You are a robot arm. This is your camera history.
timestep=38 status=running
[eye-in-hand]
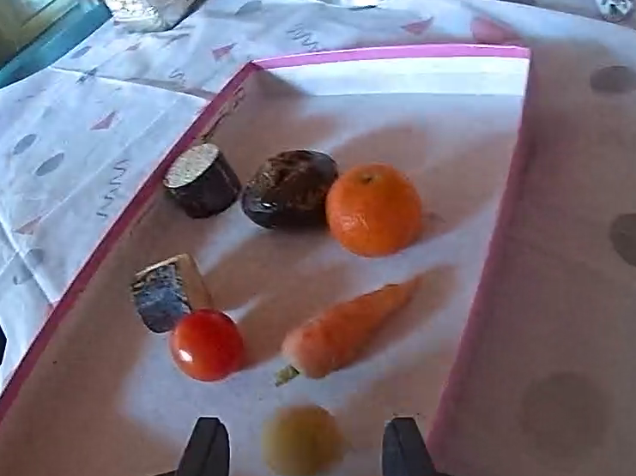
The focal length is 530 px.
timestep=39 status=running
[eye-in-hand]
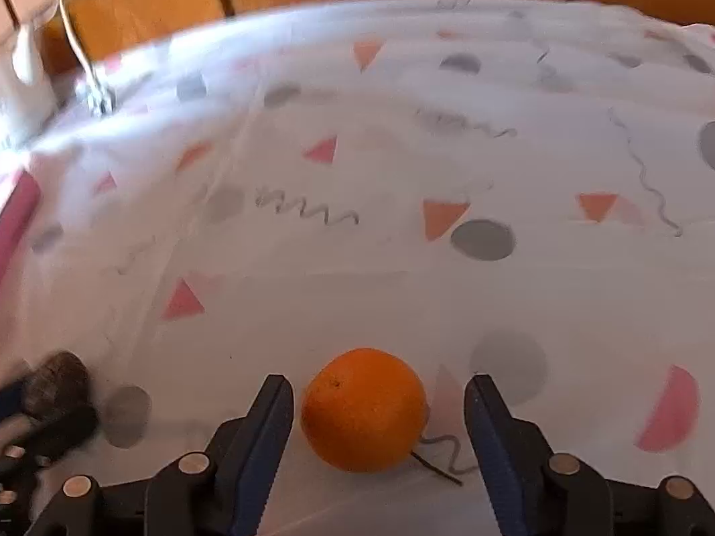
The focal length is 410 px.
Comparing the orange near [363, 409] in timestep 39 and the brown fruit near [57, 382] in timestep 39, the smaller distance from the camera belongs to the orange.
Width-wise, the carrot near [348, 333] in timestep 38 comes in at 2.0 cm.
